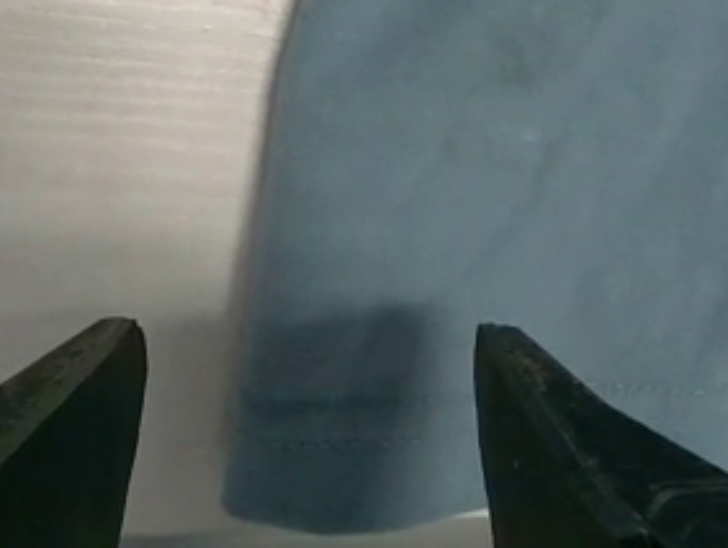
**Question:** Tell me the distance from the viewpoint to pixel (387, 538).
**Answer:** The depth is 20.3 cm.

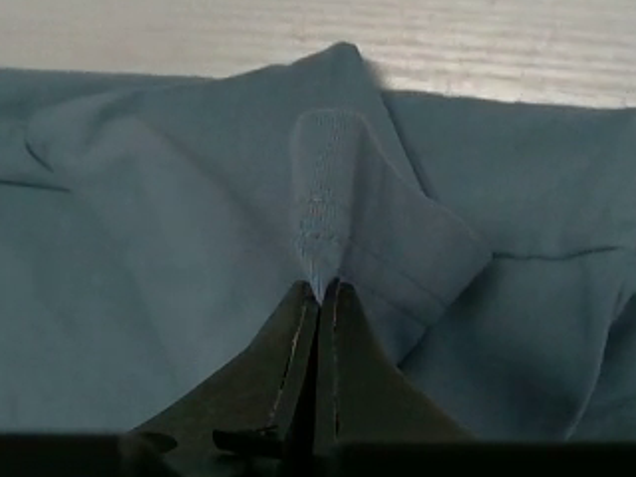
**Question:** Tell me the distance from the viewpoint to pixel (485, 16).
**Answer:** The depth is 25.3 cm.

